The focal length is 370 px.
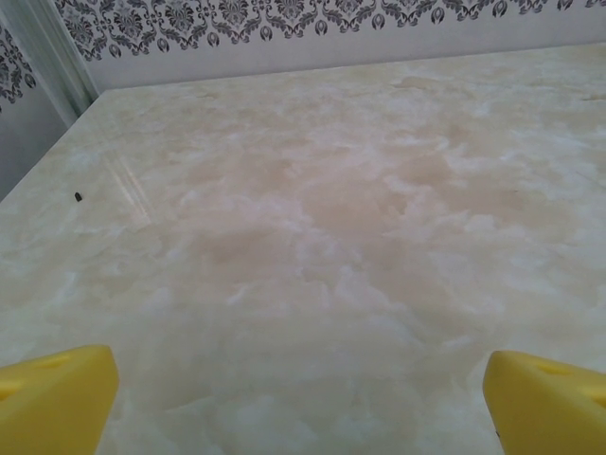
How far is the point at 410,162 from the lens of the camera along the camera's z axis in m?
0.281

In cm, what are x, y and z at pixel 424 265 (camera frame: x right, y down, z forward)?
(7.3, 2.0, 21.3)

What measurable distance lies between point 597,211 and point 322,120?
21.6 cm

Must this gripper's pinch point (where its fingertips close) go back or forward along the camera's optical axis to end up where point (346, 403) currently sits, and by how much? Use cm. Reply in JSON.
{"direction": "forward", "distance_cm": 7.3}

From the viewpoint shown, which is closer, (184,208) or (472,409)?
(472,409)

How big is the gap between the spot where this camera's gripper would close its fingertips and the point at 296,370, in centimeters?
9.3

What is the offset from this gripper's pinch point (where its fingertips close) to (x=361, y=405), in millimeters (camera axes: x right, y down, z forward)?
(28, 44, 72)

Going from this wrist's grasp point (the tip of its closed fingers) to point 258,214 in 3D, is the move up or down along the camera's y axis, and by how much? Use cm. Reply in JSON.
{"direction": "up", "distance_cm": 4.5}

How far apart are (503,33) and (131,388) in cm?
45.5

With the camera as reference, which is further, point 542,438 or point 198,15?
point 198,15

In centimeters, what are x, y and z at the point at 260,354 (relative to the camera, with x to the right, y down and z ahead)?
(-1.8, 6.3, 18.9)

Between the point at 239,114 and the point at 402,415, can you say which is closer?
the point at 402,415

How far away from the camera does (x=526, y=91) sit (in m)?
0.331

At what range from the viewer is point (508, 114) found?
0.309 m

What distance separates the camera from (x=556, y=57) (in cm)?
36.8

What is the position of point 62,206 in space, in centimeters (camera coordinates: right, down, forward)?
(-19.1, -2.0, 30.0)

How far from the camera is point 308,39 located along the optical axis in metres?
0.401

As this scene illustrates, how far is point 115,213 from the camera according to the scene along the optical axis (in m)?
0.284

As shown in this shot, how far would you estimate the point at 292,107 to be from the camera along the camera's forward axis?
0.365 meters

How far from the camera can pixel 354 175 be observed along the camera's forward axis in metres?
0.277

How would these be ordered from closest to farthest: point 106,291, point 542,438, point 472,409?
point 542,438 → point 472,409 → point 106,291

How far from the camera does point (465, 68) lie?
0.377 m

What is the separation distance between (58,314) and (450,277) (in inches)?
9.13

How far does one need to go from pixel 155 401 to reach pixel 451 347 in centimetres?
14.5

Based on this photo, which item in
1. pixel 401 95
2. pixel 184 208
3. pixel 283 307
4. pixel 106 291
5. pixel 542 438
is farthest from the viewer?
pixel 401 95

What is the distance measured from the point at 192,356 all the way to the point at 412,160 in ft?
0.671

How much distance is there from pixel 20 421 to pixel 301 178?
0.237 meters
